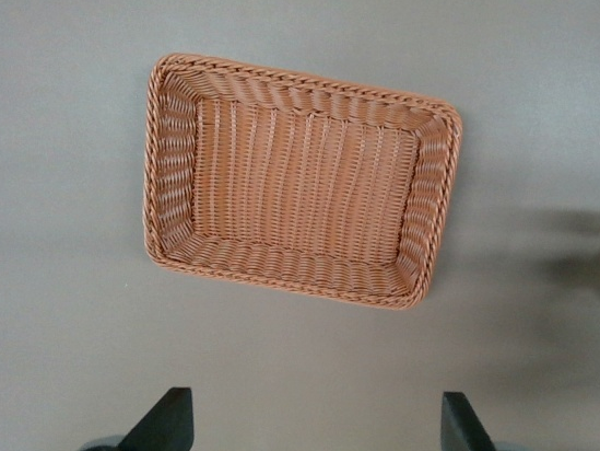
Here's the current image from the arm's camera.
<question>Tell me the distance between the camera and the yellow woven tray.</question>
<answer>53.3 cm</answer>
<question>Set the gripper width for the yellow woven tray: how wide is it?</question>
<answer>24.3 cm</answer>
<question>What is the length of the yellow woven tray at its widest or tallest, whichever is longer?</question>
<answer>34.4 cm</answer>
